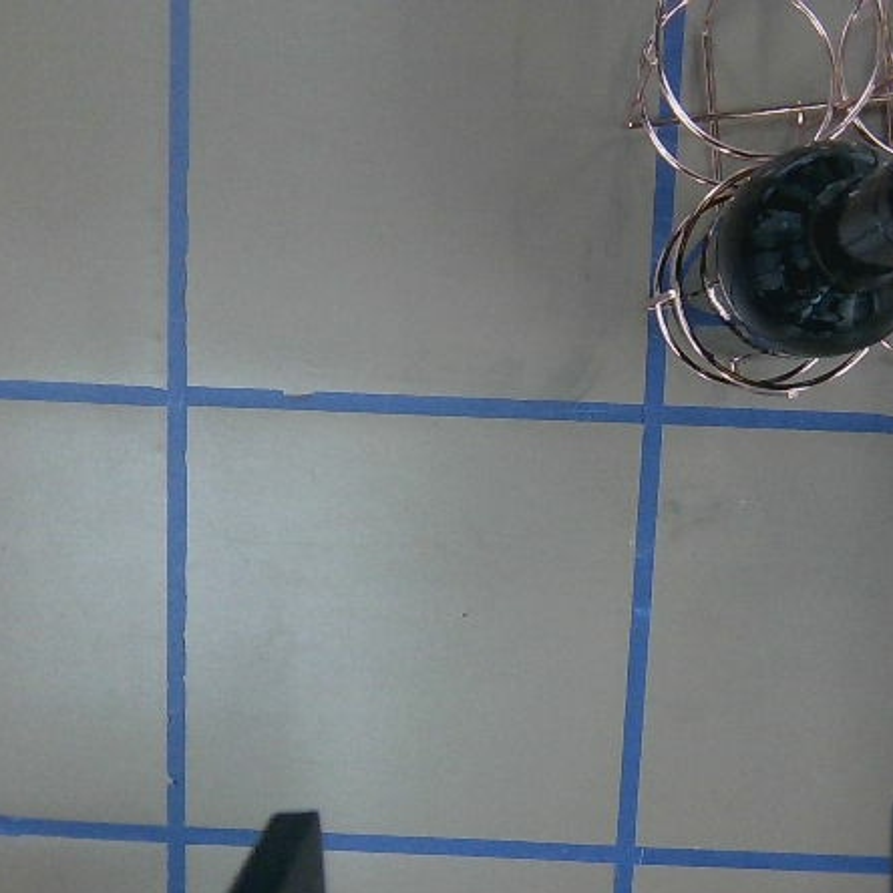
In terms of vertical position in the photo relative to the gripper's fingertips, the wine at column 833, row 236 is further up.
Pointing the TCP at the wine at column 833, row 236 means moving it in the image up.
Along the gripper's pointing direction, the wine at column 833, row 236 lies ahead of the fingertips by 124 mm.
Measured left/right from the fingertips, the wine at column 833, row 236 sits 76 mm to the right.
